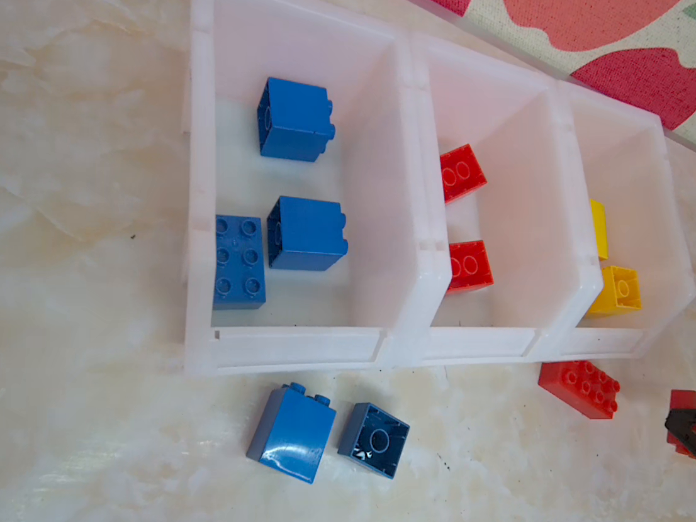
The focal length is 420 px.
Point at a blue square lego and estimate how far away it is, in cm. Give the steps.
Position in the image: (370, 439)
Edges: (362, 463), (387, 413)
Apparent size = sqrt((387 - 362)^2 + (463 - 413)^2) = 56 px
Actual size: about 3.3 cm
Distance from the camera = focal length * actual size / apparent size = 420 * 3.3 / 56 = 24.8 cm
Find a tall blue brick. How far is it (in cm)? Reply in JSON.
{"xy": [295, 127], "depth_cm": 25.3}
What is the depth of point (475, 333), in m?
0.264
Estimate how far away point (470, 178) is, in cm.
31.8
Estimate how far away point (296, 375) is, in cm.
25.8
